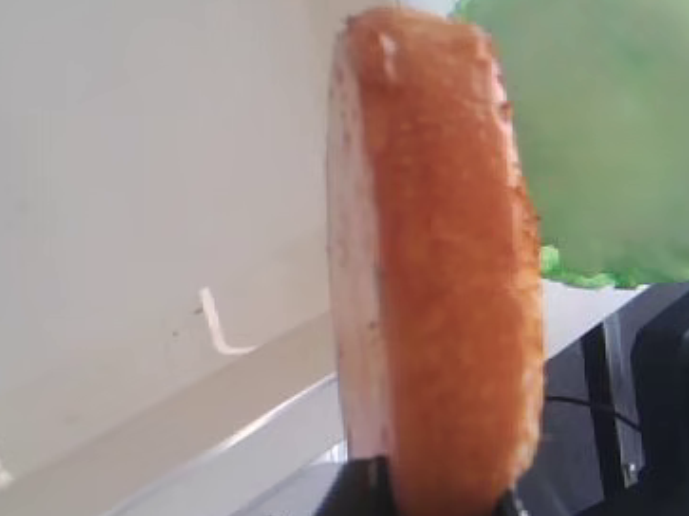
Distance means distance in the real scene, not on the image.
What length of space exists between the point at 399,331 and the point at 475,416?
1.2 cm

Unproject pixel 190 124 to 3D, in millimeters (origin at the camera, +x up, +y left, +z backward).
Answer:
(37, 42, -262)

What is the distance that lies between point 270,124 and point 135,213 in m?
0.050

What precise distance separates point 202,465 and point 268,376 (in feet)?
0.119

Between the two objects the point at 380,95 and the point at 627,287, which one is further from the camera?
the point at 627,287

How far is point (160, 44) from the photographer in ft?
0.834

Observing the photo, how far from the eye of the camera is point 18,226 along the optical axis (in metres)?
0.235

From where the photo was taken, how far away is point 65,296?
24.5 cm

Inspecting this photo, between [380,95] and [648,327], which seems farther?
[648,327]

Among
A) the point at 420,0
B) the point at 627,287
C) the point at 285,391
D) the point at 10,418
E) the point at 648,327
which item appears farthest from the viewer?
the point at 648,327

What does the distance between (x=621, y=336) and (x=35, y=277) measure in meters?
0.312

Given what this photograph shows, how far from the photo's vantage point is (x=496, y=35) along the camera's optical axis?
29.7 centimetres

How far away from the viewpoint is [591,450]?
0.480 metres

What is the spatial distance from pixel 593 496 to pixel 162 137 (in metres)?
0.333

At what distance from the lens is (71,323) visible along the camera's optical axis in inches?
9.71

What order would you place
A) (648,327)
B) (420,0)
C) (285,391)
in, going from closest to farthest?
(285,391)
(420,0)
(648,327)

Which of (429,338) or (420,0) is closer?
(429,338)

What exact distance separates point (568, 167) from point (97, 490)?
0.172 m

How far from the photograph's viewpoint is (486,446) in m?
0.097

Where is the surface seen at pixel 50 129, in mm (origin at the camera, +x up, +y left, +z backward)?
(31, 71, -237)

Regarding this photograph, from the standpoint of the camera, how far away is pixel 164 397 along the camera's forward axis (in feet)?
0.877

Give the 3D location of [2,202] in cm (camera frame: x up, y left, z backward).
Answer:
(1.3, 8.1, -23.2)

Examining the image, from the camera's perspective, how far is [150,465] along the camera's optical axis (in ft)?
0.809
